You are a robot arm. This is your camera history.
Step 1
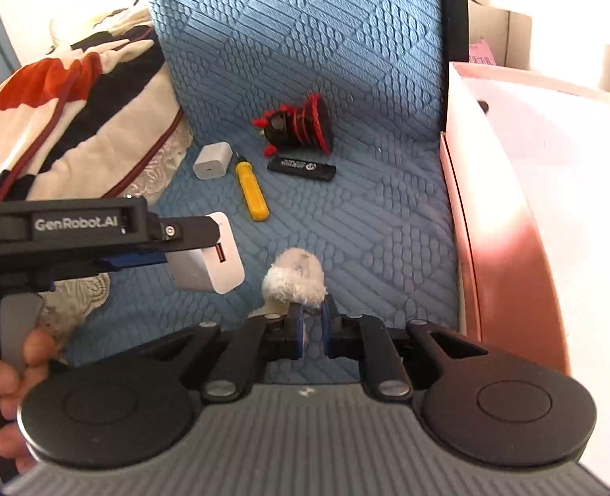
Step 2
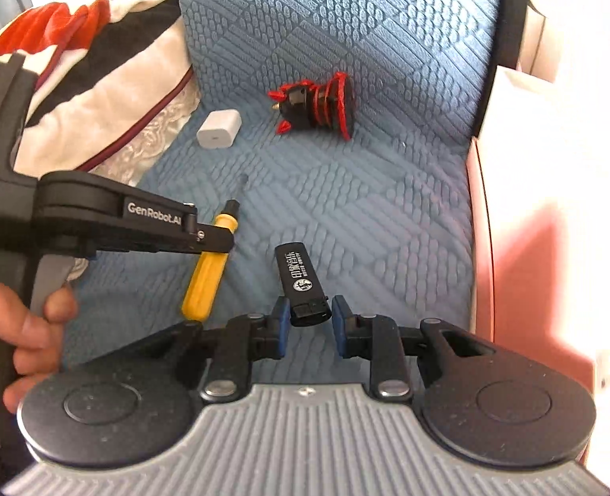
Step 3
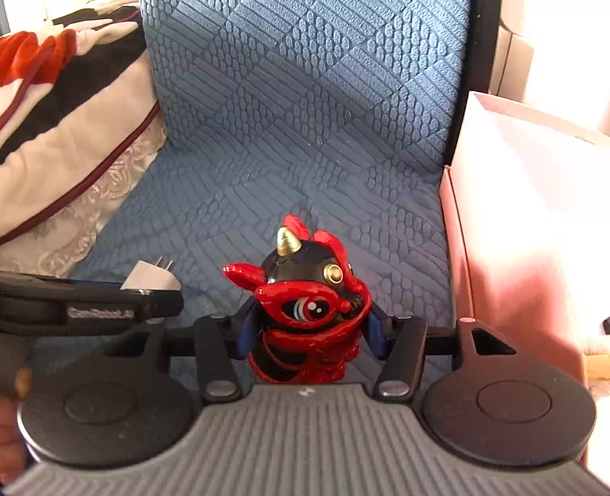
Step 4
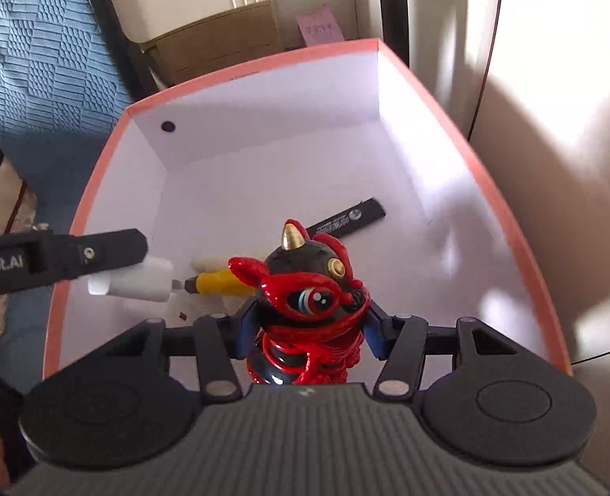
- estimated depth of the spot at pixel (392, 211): 10.6 inches
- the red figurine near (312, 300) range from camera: 4.3 inches
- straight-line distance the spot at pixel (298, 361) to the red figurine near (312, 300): 1.2 inches
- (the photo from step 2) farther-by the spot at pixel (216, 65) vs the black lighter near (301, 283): 5.3 inches
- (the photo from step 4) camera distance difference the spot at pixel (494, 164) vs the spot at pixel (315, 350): 8.8 inches
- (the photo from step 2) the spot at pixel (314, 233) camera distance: 8.8 inches
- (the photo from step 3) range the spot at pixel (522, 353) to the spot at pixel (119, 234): 12.9 inches
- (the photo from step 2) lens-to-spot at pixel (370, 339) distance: 3.6 inches
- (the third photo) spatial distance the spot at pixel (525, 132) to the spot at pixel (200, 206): 12.8 inches
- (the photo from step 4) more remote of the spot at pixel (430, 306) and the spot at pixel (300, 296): the spot at pixel (430, 306)
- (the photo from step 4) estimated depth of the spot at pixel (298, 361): 4.7 inches
